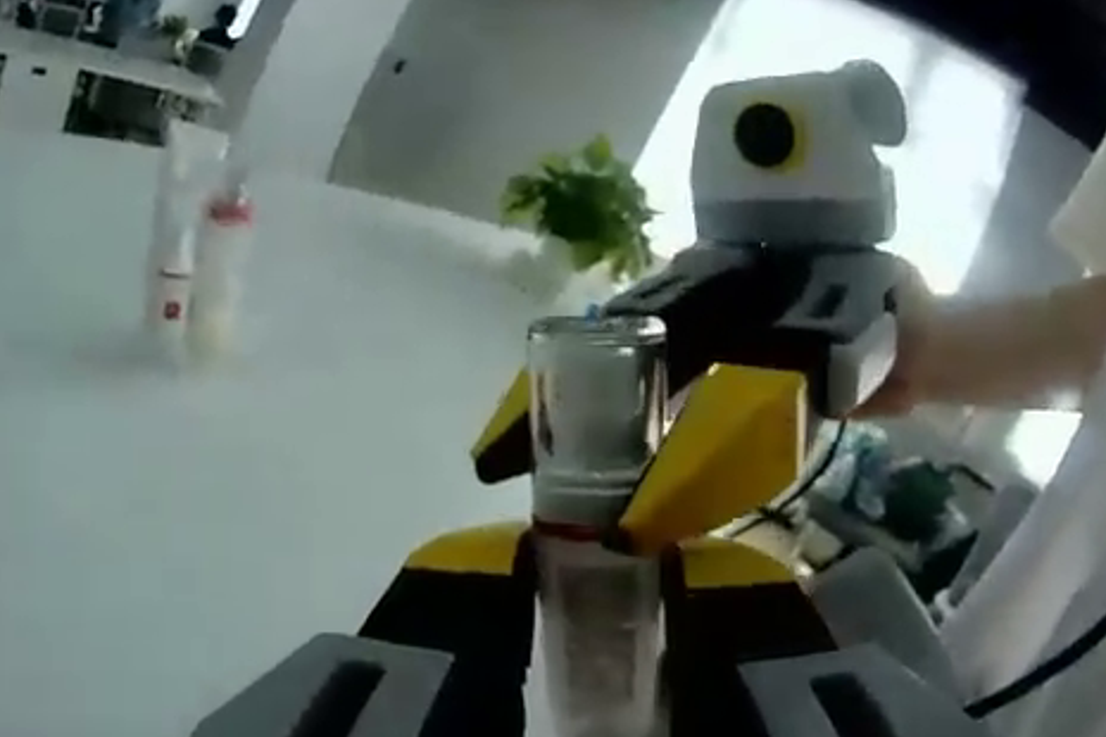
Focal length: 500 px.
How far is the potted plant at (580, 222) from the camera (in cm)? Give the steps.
Physical size ~ 25.5 cm
Opposite edges: (546, 242), (641, 188)
Size in the image = sqrt((641 - 546)**2 + (242 - 188)**2) = 109 px
Depth = focal length * physical size / size in the image = 500 * 25.5 / 109 = 117.0 cm
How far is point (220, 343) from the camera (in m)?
0.354
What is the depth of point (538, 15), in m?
2.784
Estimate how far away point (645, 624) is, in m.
0.091
